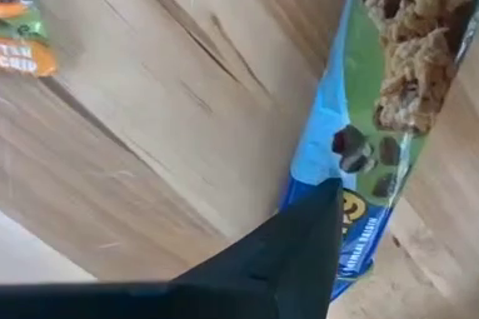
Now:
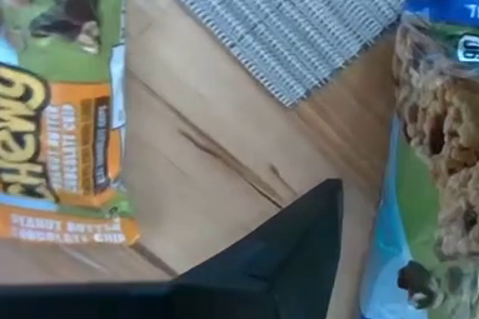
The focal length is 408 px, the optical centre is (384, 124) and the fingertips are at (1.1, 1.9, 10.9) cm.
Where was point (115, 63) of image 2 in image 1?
out of view
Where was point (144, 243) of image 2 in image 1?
[59, 78]
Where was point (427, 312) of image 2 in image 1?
[356, 176]
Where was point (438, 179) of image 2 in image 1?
[387, 45]
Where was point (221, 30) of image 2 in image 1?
out of view
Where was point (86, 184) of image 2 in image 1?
out of view
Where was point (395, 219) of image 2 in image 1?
[338, 82]
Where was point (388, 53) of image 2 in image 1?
out of view
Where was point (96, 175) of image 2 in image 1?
out of view
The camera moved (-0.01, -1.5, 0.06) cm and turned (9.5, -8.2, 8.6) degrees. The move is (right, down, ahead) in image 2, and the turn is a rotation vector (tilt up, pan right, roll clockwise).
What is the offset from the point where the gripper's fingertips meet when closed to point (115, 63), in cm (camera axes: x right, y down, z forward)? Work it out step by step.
Match in image 1: out of view, so can't triangulate
Estimated depth ≈ 9.0 cm
Right of the camera = (x − centre x) × depth ÷ focal length = (115 − 384) × 9.0 ÷ 408 = -5.9 cm
Down from the camera = (y − centre y) × depth ÷ focal length = (63 − 124) × 9.0 ÷ 408 = -1.3 cm
Offset = (right, down, depth) − fingertips = (-5.9, -1.3, 9.0) − (1.1, 1.9, 10.9) = (-7.0, -3.2, -1.9) cm
If I closed now, would that point be between the fingertips? no
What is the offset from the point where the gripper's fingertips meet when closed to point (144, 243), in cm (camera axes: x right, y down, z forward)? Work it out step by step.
Match in image 1: (59, 78)
Lens distortion: small
With the camera's turn undone = (59, 78) rotated by (-9.5, 8.2, -8.6) degrees = (146, 187)
Shift in y = 187 − 243 = -56 px
Pixels from centre = 187 − 124 = 63 px
Depth = (focal length × move down − pixels from centre × move ahead) ÷ shift = (408 × (-1.5) − 63 × 0.06) ÷ (-56) = (-612 − 3.78) ÷ (-56) = -615.78 ÷ (-56) = 11.0 cm
Right of the camera = (x − centre x) × depth ÷ focal length = (144 − 384) × 11.0 ÷ 408 = -6.5 cm
Down from the camera = (y − centre y) × depth ÷ focal length = (243 − 124) × 11.0 ÷ 408 = 3.2 cm
Offset = (right, down, depth) − fingertips = (-6.5, 3.2, 11.0) − (1.1, 1.9, 10.9) = (-7.6, 1.3, 0.1) cm
If I closed now, would that point be between the fingertips? no
